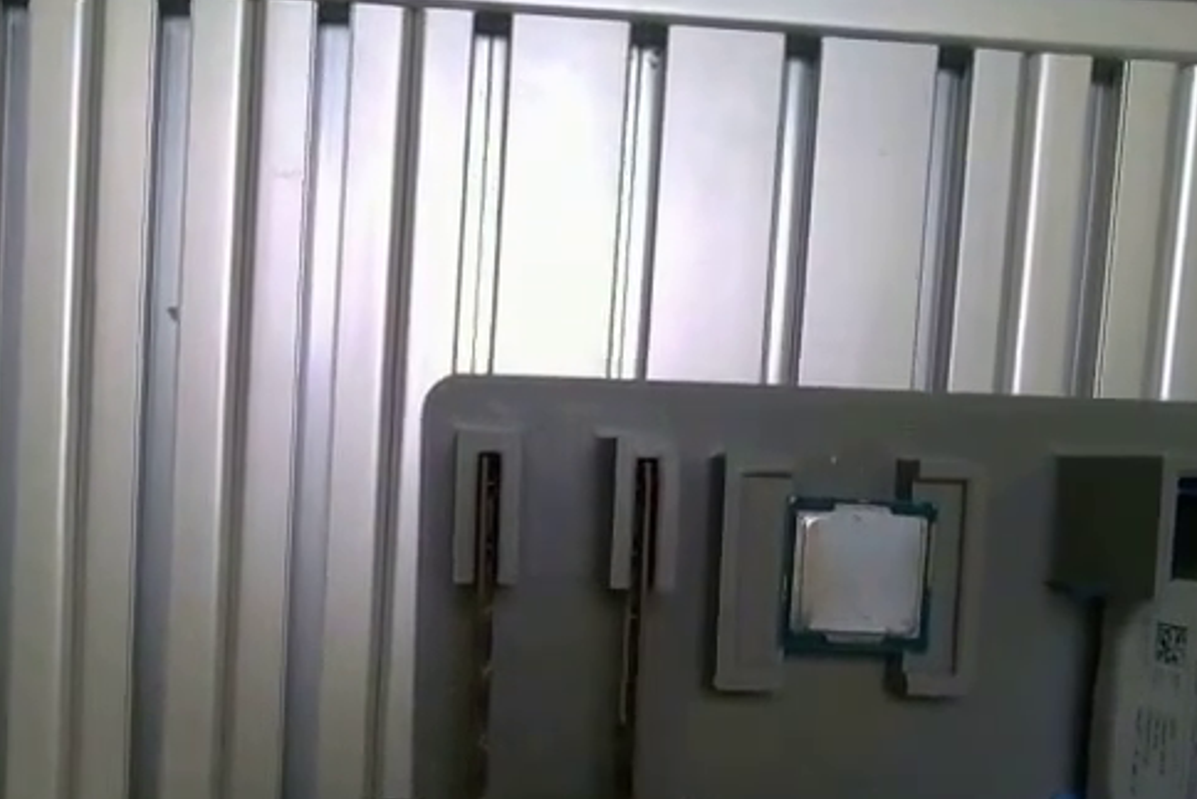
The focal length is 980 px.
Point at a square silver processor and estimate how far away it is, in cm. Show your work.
Location: (859, 577)
Endpoints: (854, 641), (863, 506)
Size in pixels = √((863 − 854)² + (641 − 506)²) = 135 px
True size ≈ 3.3 cm
Distance = focal length × true size ÷ size in pixels = 980 × 3.3 ÷ 135 = 24.0 cm
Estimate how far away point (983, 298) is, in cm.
24.7
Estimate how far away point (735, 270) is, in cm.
24.5
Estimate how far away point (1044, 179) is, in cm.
24.6
